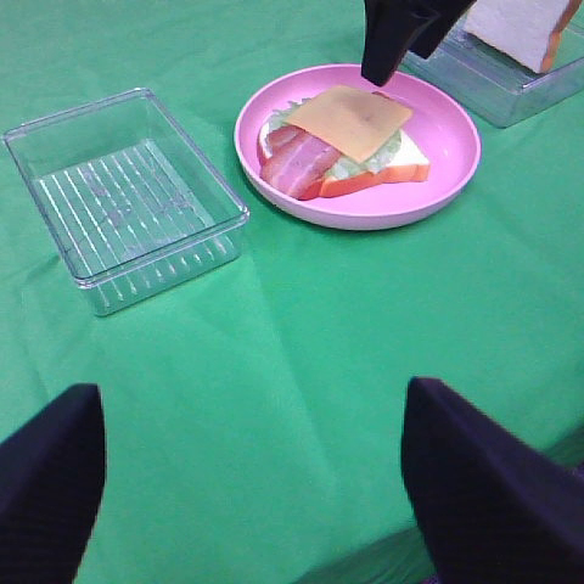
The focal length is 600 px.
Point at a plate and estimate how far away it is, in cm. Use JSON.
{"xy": [441, 127], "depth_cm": 55.2}
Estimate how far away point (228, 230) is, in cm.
43.3
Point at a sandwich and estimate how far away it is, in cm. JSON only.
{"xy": [341, 142], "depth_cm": 50.8}
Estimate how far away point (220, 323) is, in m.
0.432
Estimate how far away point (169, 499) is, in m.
0.352
